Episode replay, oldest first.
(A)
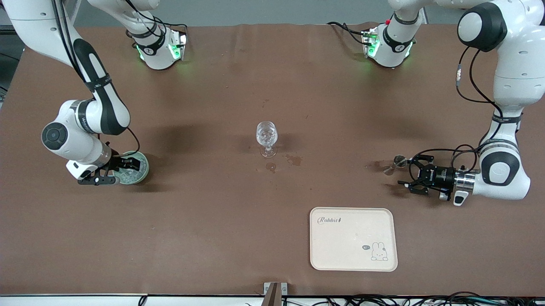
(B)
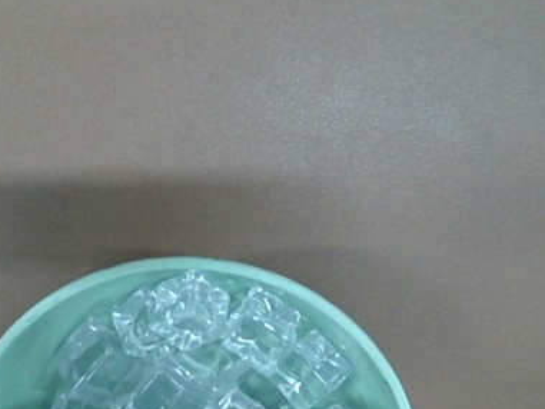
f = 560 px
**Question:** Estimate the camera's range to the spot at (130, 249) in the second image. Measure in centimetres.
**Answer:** 19.5 cm

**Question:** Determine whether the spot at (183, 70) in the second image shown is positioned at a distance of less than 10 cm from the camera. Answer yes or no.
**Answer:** no

